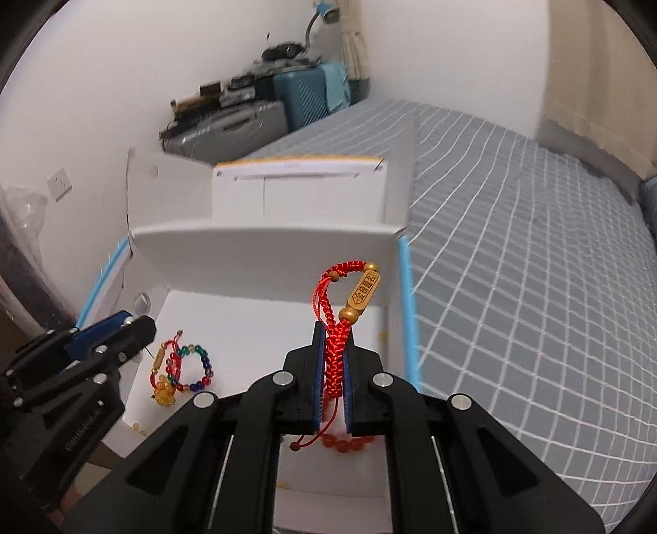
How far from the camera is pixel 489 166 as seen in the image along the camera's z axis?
24.79 inches

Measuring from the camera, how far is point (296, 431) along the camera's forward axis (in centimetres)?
6.3

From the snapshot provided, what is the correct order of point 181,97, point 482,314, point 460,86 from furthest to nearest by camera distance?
point 460,86 > point 181,97 > point 482,314

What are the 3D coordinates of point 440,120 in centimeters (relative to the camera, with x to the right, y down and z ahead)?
(41.8, -58.5, 81.8)

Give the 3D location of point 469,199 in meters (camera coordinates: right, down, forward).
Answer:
(0.303, -0.154, 0.501)

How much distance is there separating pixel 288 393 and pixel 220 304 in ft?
0.928

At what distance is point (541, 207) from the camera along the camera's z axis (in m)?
0.483

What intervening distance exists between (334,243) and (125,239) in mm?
268

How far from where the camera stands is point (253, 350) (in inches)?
10.76

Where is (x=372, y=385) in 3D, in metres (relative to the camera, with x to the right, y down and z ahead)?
(0.012, 0.037, 0.074)

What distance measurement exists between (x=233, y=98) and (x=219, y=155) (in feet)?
0.837

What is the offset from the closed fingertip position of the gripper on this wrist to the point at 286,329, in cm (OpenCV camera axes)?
(-6.0, 3.7, 16.1)

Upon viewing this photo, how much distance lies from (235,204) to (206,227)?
9.47 inches

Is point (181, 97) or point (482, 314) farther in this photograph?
point (181, 97)

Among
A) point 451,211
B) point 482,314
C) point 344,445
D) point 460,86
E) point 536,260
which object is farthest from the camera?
point 460,86

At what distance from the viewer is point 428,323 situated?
0.944 ft

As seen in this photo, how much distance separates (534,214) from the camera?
1.514ft

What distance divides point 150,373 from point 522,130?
134.1 cm

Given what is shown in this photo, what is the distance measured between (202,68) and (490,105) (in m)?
1.176

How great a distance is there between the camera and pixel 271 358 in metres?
0.266

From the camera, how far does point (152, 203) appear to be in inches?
11.32

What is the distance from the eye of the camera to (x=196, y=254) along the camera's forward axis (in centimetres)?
26.7

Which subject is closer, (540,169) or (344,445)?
(344,445)

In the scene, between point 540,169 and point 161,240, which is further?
point 540,169

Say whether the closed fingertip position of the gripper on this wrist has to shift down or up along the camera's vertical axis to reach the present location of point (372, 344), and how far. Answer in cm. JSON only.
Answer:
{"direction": "down", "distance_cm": 5.0}

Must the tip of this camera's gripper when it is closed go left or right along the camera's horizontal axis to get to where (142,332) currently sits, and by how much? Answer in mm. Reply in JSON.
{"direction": "left", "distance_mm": 117}

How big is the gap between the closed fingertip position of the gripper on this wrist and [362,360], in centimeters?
3.9
